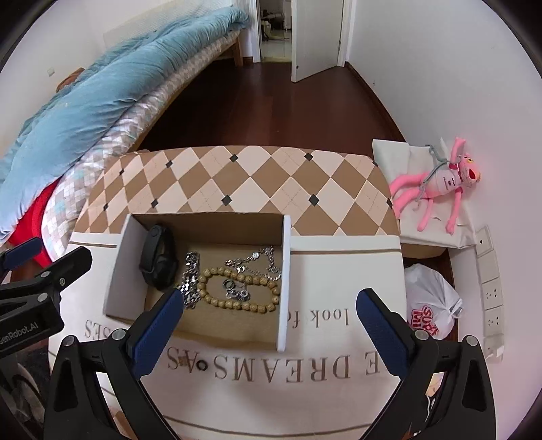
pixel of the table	x=257, y=183
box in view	Yes
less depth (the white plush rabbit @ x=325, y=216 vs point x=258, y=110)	Not visible
